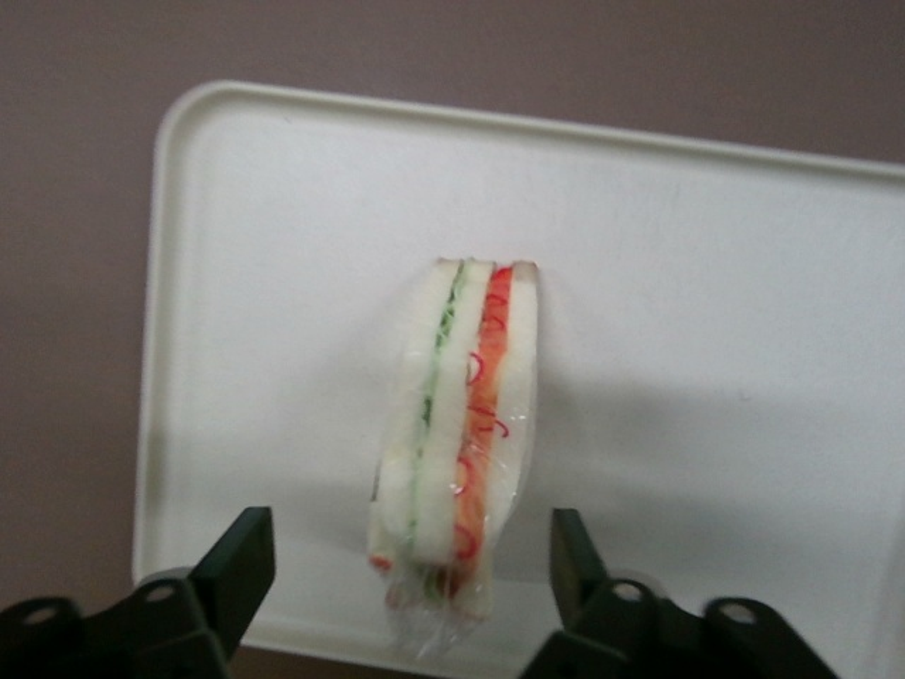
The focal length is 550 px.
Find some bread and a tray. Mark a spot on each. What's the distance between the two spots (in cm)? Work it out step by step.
Bread: at (413, 566), depth ≈ 18.2 cm
Tray: at (707, 283), depth ≈ 24.4 cm
Offset in the image plane ≈ 16.2 cm
Depth offset = 24.4 - 18.2 = 6.2 cm
Straight-line distance = √(offset in the image plane² + depth offset²) = √(16.2² + 6.2²) = 17.3 cm
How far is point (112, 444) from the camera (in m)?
0.273
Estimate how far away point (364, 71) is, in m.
0.243
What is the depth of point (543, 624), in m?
0.269
